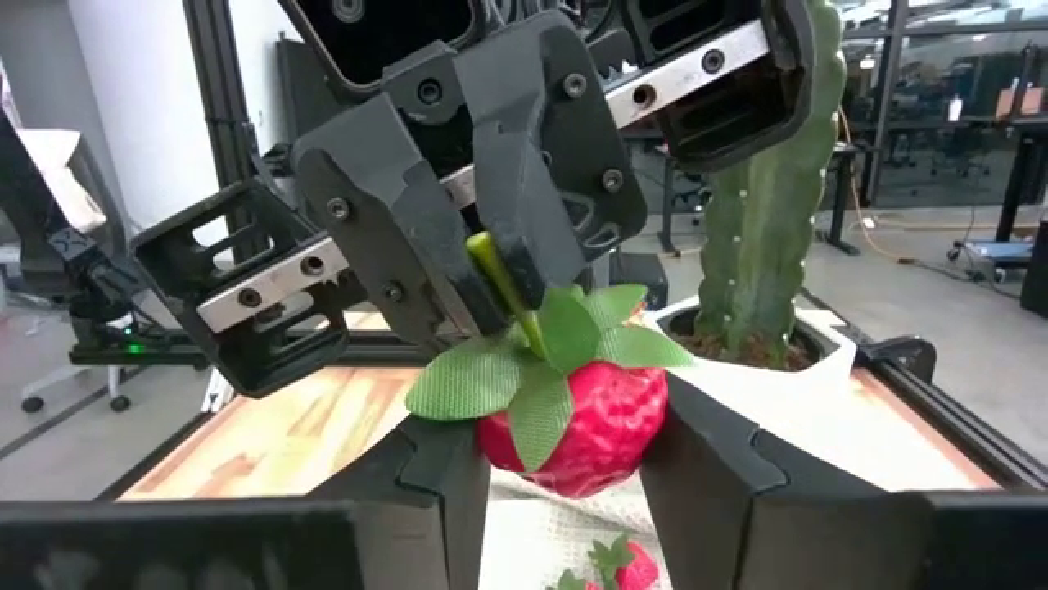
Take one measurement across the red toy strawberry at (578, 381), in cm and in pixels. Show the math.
Real size ≈ 3.2 cm
Edge pixels: (477, 339), (663, 416)
Size in pixels = √((663 − 477)² + (416 − 339)²) = 201 px
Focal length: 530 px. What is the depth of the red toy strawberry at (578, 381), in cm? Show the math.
Distance = focal length × real size ÷ size in pixels = 530 × 3.2 ÷ 201 = 8.4 cm
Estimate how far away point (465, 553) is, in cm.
7.8
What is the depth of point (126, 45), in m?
3.48
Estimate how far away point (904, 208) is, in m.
4.38
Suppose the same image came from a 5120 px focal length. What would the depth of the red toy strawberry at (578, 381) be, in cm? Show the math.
Distance = focal length × real size ÷ size in pixels = 5120 × 3.2 ÷ 201 = 81.5 cm
